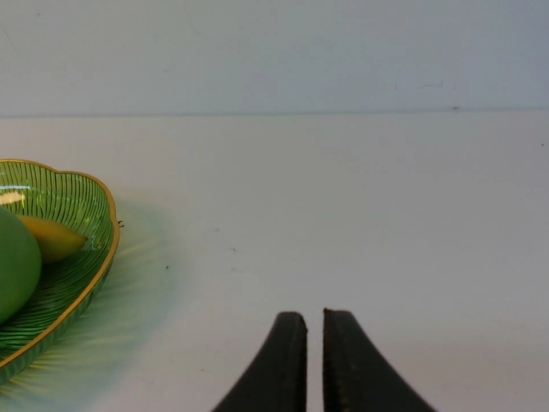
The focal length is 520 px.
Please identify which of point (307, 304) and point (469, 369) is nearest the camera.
point (469, 369)
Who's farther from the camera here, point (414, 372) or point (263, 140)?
point (263, 140)
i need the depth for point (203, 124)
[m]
0.581
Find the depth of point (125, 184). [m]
0.484
